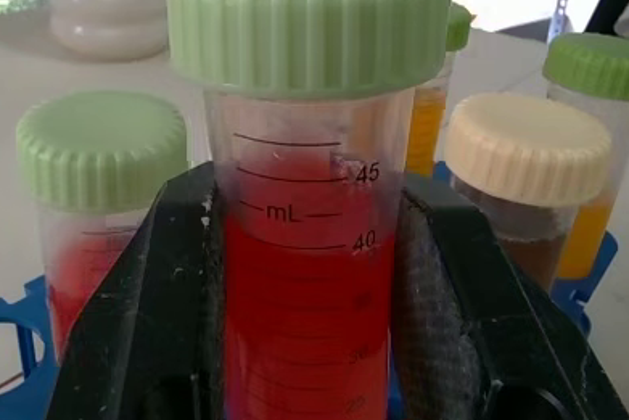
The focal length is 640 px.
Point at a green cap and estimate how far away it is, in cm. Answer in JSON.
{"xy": [306, 21], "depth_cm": 6.2}
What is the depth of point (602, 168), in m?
0.133
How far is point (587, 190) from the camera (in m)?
0.134
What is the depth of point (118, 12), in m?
0.485
